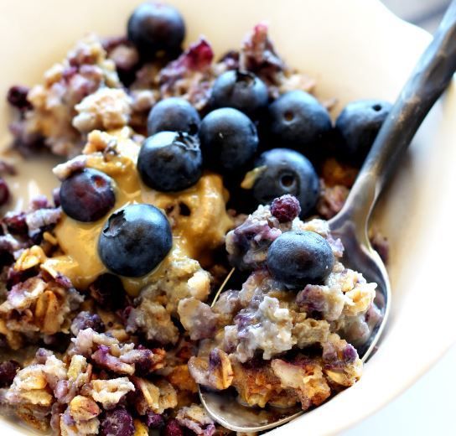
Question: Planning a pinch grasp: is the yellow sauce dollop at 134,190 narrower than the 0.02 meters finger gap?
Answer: no

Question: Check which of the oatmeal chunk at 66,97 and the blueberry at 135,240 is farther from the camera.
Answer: The oatmeal chunk sits farther back.

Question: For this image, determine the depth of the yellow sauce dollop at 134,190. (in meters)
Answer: About 0.21 meters from the camera.

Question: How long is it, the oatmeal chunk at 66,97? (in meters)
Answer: 0.03 meters or so.

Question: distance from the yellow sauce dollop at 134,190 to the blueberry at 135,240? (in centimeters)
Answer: Just about 2 centimeters.

